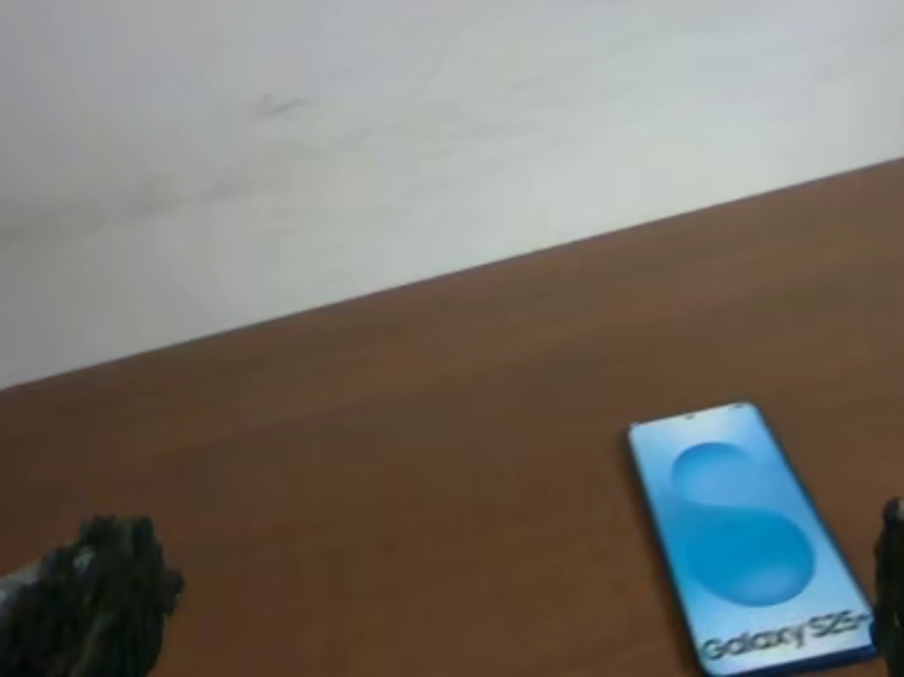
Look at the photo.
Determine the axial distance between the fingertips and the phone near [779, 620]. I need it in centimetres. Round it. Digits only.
15
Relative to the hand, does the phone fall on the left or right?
right
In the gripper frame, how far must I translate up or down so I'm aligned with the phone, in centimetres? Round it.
down by 19
